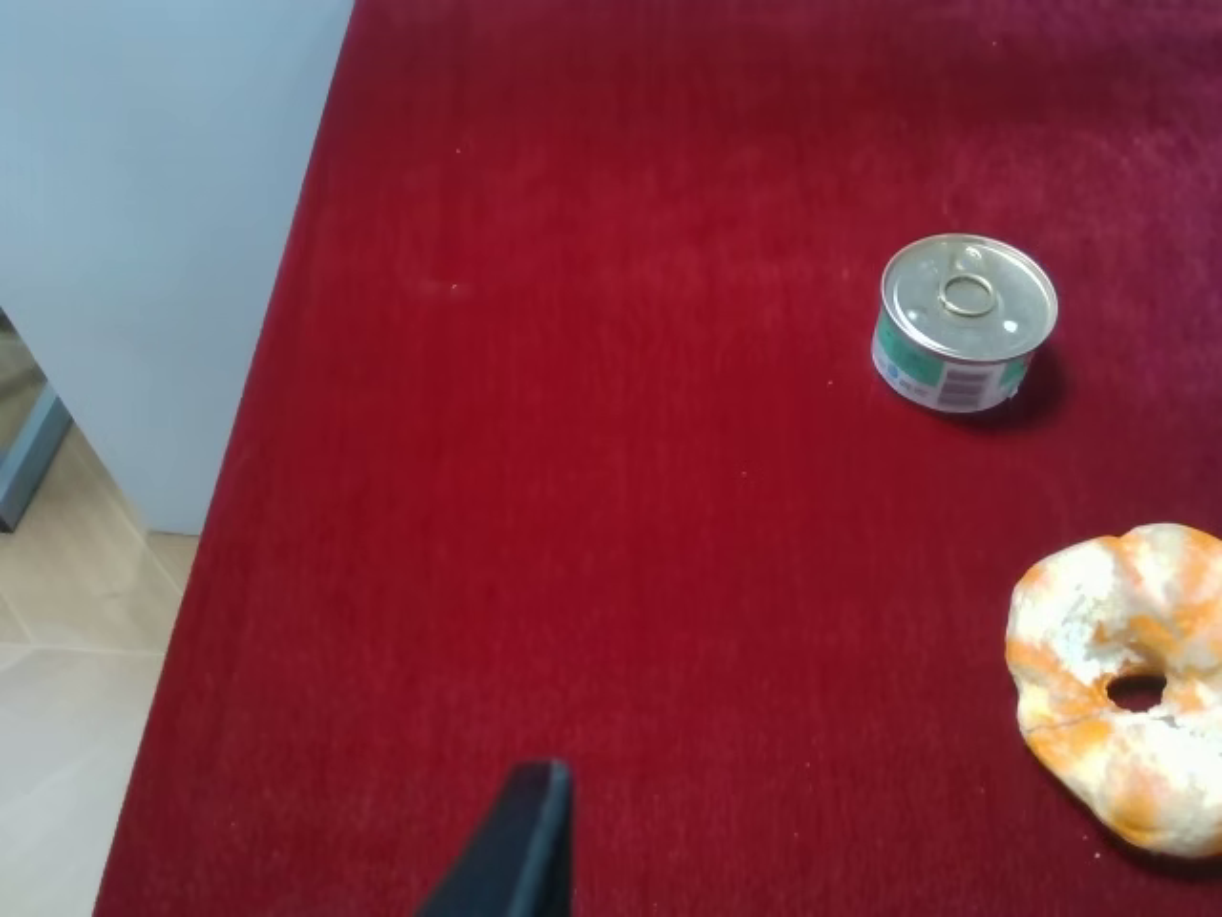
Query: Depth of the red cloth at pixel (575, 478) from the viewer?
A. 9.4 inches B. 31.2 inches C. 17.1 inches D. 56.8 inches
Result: C
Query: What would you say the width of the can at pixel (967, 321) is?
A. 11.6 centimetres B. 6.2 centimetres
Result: B
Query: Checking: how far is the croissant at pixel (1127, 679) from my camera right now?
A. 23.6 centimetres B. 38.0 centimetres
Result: B
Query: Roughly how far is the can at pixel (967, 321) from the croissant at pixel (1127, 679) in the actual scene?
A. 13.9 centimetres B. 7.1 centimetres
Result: A
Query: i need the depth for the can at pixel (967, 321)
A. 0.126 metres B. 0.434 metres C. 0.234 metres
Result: B
